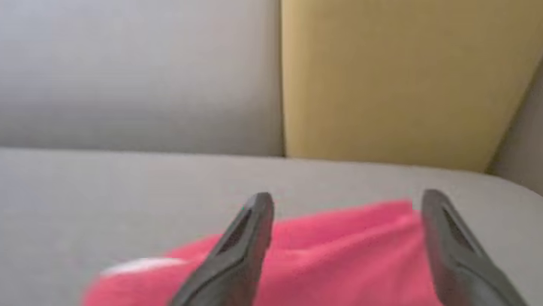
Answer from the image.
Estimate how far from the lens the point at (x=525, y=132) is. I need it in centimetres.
45.0

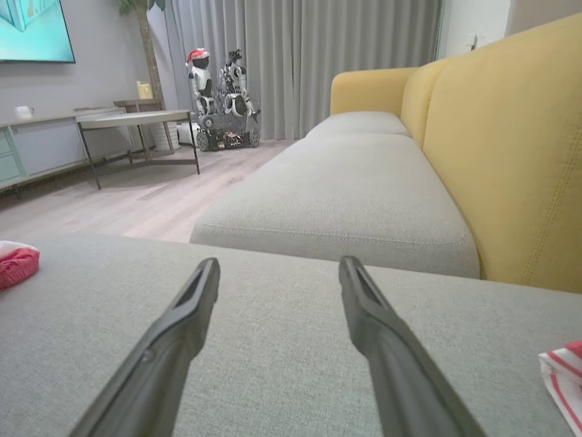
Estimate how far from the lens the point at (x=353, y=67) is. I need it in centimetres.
336.4

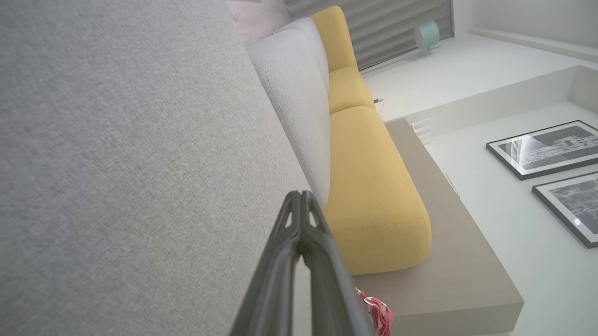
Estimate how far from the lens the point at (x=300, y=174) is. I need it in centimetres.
47.4

